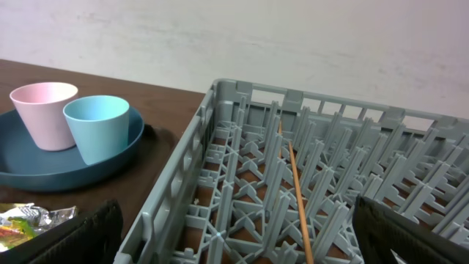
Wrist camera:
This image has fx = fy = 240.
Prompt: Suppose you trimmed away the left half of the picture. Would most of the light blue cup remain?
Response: no

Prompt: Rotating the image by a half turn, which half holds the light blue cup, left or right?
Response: right

